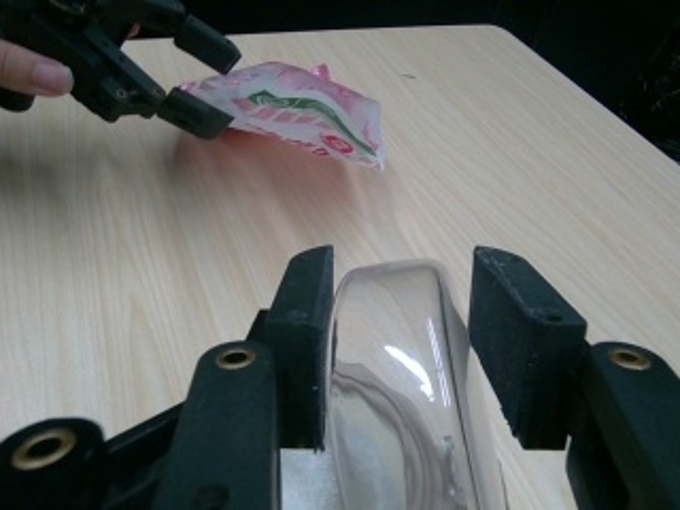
point (627, 113) distance from lens - 62.4 inches
sensor-to-point (213, 62) distance - 12.8 inches
closest to lens, point (311, 349) or point (64, 211) - point (311, 349)
viewer distance to point (615, 164) - 17.6 inches
point (504, 173) depth estimate - 16.1 inches
point (66, 264) camera range - 11.2 inches
